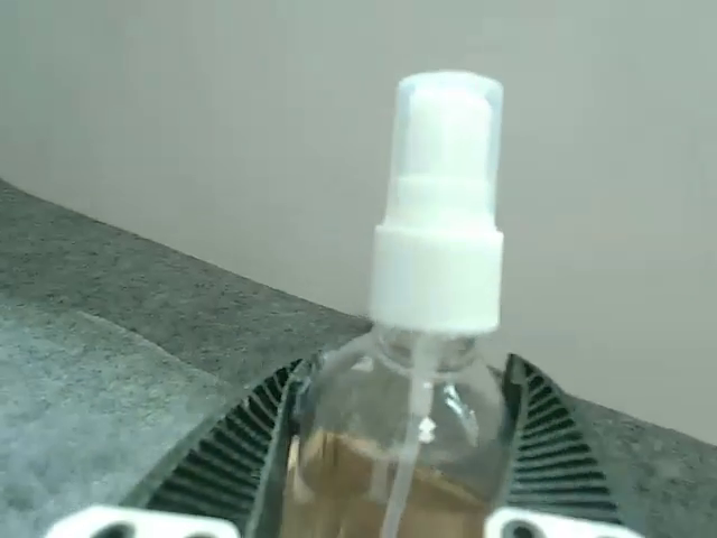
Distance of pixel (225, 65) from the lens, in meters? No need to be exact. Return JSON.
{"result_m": 0.30}
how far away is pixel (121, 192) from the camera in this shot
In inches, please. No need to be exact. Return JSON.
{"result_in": 15}
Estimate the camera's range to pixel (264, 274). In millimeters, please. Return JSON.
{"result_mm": 335}
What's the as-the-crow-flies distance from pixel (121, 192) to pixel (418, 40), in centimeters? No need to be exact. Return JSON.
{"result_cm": 26}
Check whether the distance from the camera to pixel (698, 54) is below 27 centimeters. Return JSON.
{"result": true}
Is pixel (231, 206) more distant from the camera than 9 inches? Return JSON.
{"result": true}
